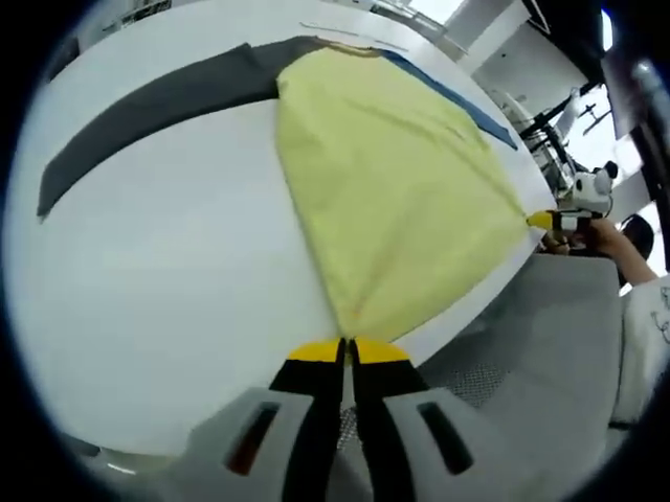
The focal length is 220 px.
est. distance the surface at [479, 215] to the surface at [442, 122]	15.4 centimeters
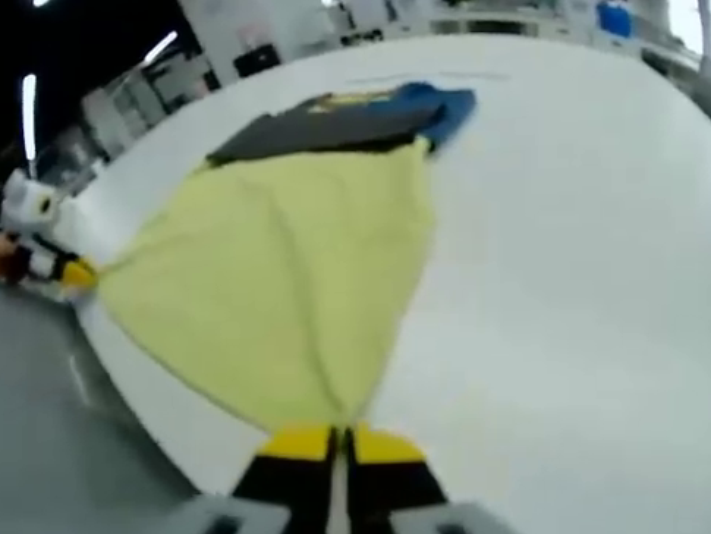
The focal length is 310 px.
est. distance the surface at [455, 291] to the surface at [189, 291]	18.7 centimeters
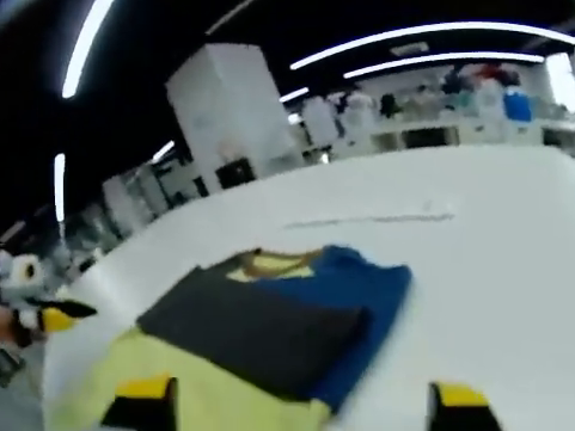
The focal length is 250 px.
est. distance the surface at [212, 425] to the surface at [292, 225]	37.4 centimeters
